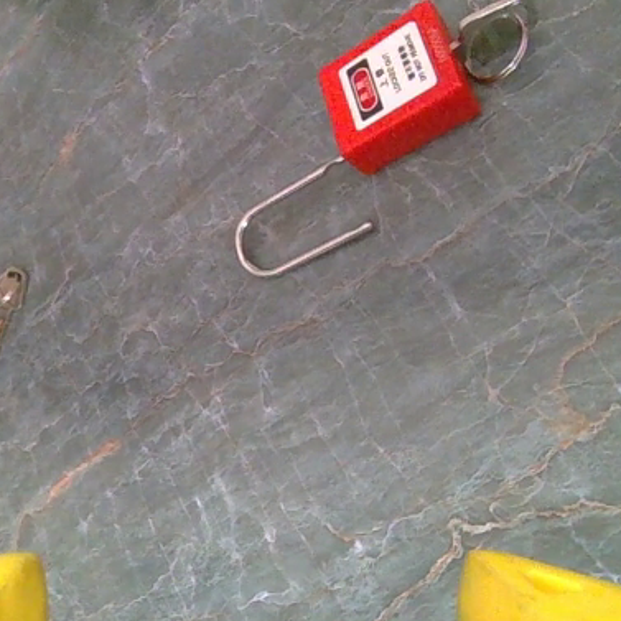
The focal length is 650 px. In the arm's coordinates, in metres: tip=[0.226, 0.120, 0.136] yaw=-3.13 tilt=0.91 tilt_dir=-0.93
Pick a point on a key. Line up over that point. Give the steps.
Key: pixel (10, 287)
Going straight down, the gripper lands at: (502, 538)
Error right in the image ≈ -0.249 m
Error up in the image ≈ 0.124 m
Image right, in the arm's axes = (cos(yaw), sin(yaw)) = (cos(-3.13), sin(-3.13)) = (-1.000, -0.012)
Image up, in the arm's axes = (-sin(yaw), cos(yaw)) = (0.012, -1.000)
Move = error right × image right + error up × image up = -0.249 × (-1.000, -0.012) + 0.124 × (0.012, -1.000) = (0.250, -0.121) m
Goal = tip + move = (0.226, 0.120) + (0.250, -0.121) = (0.476, -0.001) m
Length of the move = √(0.250² + (-0.121)²) = 0.278 m
Already lined up (within 0.02 m)? 0.278 ≥ 0.02, so no
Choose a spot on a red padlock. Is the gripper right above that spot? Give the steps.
Red padlock: pixel (399, 91)
Going straight down, the gripper lands at: (502, 538)
Error right in the image ≈ -0.013 m
Error up in the image ≈ 0.142 m
Image right, in the arm's axes = (cos(yaw), sin(yaw)) = (cos(-3.13), sin(-3.13)) = (-1.000, -0.012)
Image up, in the arm's axes = (-sin(yaw), cos(yaw)) = (0.012, -1.000)
Move = error right × image right + error up × image up = -0.013 × (-1.000, -0.012) + 0.142 × (0.012, -1.000) = (0.015, -0.142) m
Goal = tip + move = (0.226, 0.120) + (0.015, -0.142) = (0.241, -0.022) m
Length of the move = √(0.015² + (-0.142)²) = 0.143 m
Lined up (within 0.02 m)? 0.143 ≥ 0.02, so no
